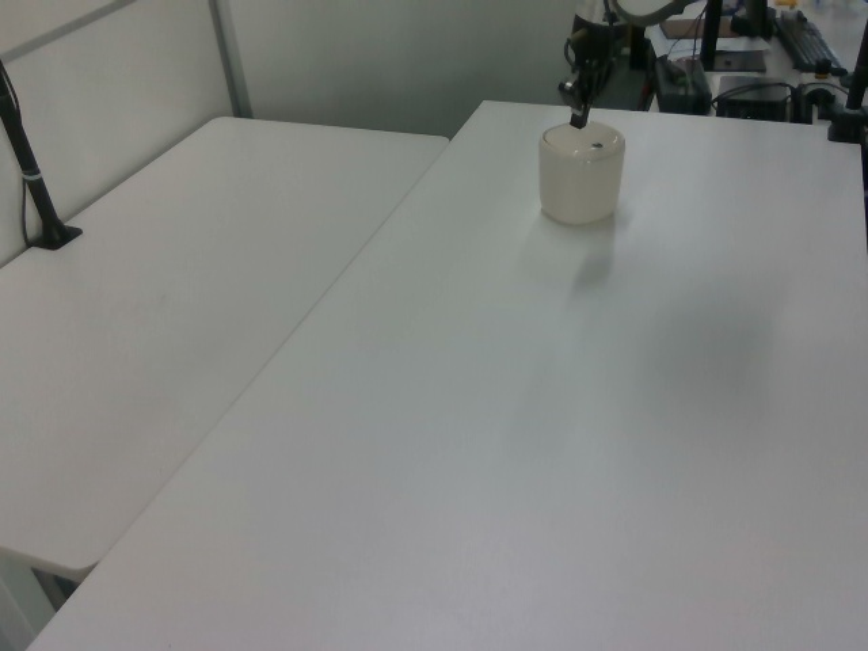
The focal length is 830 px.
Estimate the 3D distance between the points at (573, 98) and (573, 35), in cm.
8.4
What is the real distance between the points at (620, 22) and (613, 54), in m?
0.053
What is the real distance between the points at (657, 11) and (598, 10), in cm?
14.5
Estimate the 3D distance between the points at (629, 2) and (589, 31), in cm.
17.3
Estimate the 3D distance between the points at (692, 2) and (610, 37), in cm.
19.1
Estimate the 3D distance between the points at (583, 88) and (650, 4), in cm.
24.5
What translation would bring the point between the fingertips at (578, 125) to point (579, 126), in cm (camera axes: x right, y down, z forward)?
0.0, 0.5, -1.1
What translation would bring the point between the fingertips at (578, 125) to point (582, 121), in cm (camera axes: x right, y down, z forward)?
0.3, -0.2, -1.9
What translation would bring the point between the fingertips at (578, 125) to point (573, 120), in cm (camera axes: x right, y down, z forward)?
-1.1, -0.4, -1.8
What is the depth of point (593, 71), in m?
1.184
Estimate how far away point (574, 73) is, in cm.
117.8
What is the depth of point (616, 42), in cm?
114.1
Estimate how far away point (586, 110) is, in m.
1.242
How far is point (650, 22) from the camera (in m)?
0.990
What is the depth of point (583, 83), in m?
1.189
